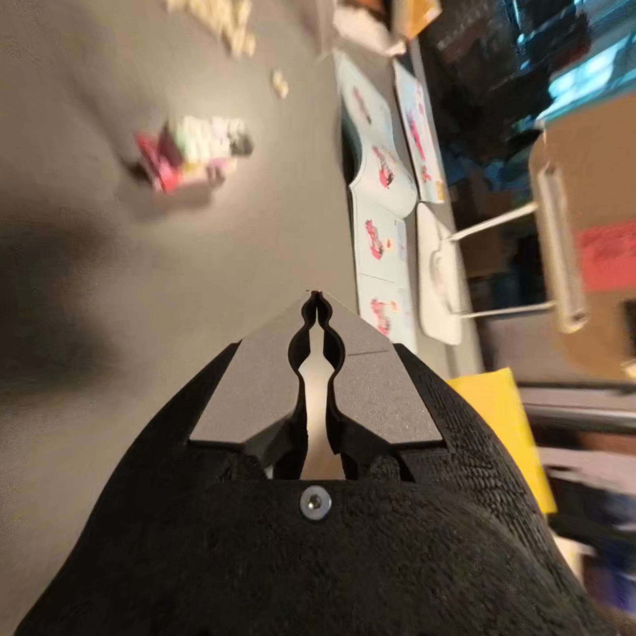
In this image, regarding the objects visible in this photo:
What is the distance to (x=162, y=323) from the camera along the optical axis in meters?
0.150

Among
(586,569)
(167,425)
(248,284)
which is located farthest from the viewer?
(586,569)

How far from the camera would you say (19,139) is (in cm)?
12.0

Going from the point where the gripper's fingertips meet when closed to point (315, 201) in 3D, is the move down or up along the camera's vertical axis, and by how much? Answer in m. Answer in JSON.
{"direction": "up", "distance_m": 0.100}

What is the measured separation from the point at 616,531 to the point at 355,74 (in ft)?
2.999

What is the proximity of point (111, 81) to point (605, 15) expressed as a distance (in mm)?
6204

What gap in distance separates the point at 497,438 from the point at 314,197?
248 millimetres

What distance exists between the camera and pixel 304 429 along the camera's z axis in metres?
0.206

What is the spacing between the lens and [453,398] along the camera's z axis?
75 millimetres

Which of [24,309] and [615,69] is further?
[615,69]

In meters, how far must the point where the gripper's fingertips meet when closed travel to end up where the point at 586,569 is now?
2.277

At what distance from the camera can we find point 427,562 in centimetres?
4.3

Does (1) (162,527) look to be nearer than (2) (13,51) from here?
Yes

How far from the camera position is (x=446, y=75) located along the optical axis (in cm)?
326.8

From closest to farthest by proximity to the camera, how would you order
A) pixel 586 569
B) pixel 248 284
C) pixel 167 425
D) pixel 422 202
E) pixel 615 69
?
pixel 167 425, pixel 248 284, pixel 422 202, pixel 586 569, pixel 615 69

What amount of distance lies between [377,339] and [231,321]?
0.114 meters

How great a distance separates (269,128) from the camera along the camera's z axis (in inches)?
9.07

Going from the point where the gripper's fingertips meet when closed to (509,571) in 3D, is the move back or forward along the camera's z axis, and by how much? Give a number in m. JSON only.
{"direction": "back", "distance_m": 0.111}

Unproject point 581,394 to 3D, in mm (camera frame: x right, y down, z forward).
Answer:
(3043, 886, 3082)

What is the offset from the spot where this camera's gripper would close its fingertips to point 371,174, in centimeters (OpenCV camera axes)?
(6.1, -15.1, 15.2)

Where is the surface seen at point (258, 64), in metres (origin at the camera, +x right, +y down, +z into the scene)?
(-0.052, -0.221, 0.232)

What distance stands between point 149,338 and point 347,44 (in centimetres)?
44.6

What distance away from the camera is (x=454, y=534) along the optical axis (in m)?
0.046

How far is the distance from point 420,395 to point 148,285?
147 millimetres

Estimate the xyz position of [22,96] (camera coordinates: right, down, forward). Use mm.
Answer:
(-136, -102, 123)

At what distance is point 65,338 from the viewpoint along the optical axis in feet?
0.395

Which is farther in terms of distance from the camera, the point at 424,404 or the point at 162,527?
the point at 424,404
